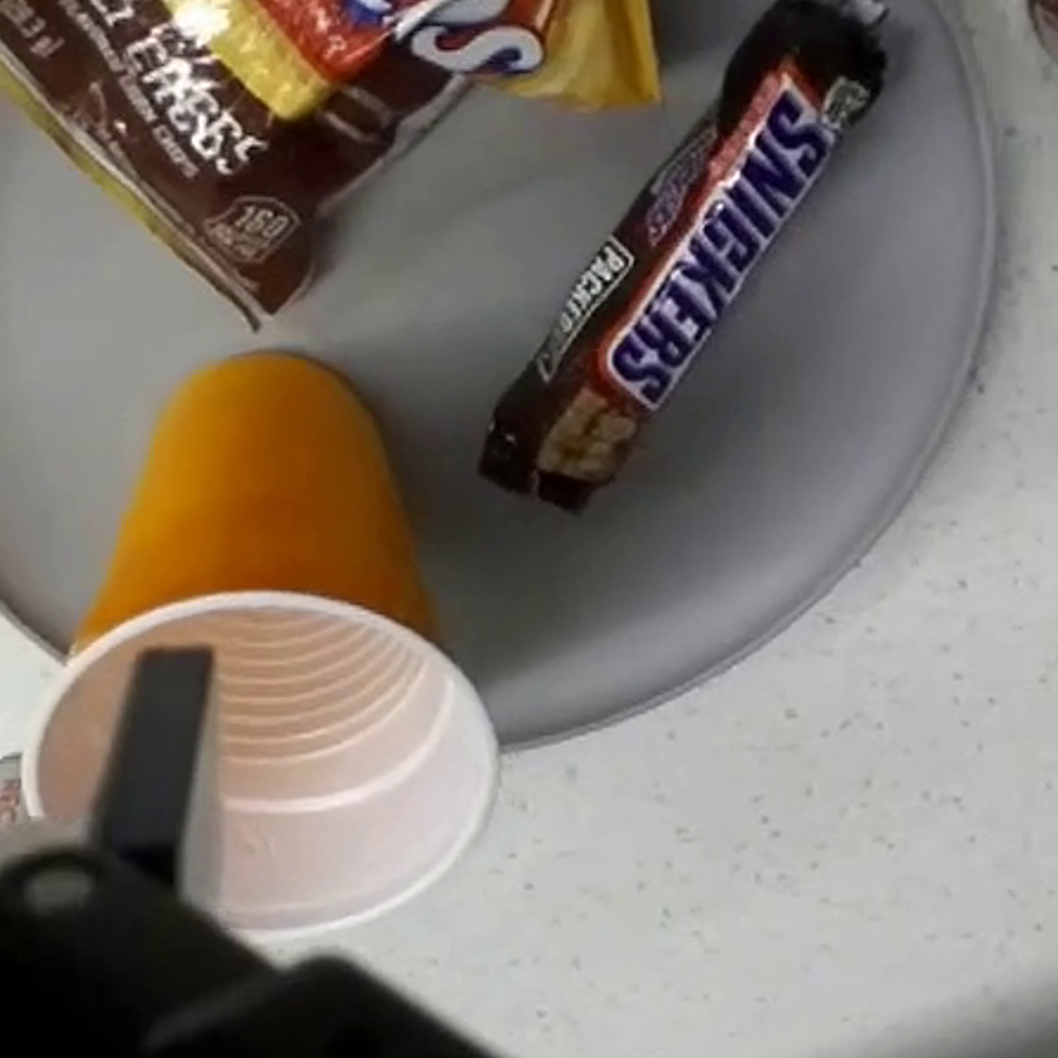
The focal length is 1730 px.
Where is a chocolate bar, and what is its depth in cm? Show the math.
Pixel: (677, 262)
Edge pixels: (632, 205), (745, 283)
Apparent size = √((745 − 632)² + (283 − 205)²) = 137 px
Physical size ≈ 3.2 cm
Distance from the camera = focal length × physical size ÷ apparent size = 1730 × 3.2 ÷ 137 = 40.4 cm
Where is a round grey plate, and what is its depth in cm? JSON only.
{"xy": [43, 321], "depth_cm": 41.2}
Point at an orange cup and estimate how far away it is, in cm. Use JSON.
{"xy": [264, 551], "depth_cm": 32.7}
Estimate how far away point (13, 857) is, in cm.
11.6
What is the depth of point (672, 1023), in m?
0.564
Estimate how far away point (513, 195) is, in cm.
40.3
